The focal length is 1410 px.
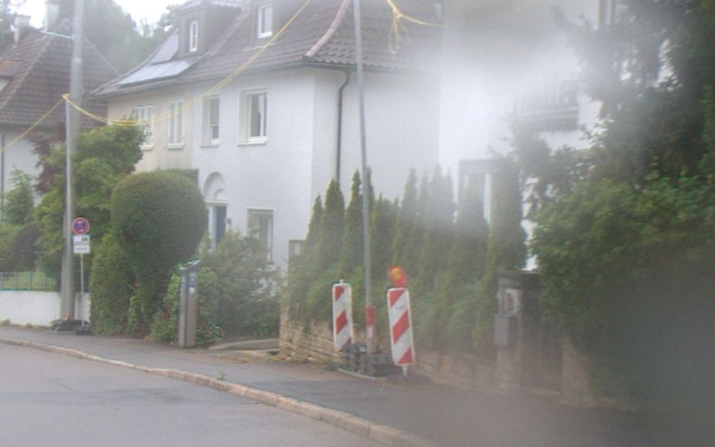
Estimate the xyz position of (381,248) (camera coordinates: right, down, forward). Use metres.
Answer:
(0.38, 0.37, 21.96)

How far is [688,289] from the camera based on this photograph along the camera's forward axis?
46.4ft

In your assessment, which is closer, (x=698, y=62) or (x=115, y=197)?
(x=698, y=62)

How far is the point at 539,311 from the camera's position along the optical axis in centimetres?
1663

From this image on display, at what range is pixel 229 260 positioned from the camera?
31807 mm

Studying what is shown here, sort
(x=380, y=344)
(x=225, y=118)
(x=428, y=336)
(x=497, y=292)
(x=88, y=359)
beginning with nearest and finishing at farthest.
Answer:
(x=497, y=292)
(x=428, y=336)
(x=380, y=344)
(x=88, y=359)
(x=225, y=118)

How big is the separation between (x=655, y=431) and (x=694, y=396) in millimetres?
539

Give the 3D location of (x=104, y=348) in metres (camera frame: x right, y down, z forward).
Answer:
(-6.24, 2.97, 34.76)

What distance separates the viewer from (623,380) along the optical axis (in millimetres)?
14863

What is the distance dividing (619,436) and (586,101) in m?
6.79

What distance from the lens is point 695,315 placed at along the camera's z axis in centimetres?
1425

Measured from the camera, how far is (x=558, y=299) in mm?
15441

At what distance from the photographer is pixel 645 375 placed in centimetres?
1469

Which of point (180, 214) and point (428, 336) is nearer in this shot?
point (428, 336)

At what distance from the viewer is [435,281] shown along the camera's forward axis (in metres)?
19.8

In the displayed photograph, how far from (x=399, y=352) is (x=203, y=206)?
14.4 meters

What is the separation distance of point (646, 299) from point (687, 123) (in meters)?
2.00

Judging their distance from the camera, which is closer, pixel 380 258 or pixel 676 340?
pixel 676 340

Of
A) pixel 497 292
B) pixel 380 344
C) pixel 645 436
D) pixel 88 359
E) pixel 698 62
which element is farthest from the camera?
pixel 88 359

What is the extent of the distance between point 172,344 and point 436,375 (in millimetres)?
13523

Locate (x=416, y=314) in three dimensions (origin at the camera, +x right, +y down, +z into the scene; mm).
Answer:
(833, 1237, 19820)

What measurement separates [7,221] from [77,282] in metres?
21.0

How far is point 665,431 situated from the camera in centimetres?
1418
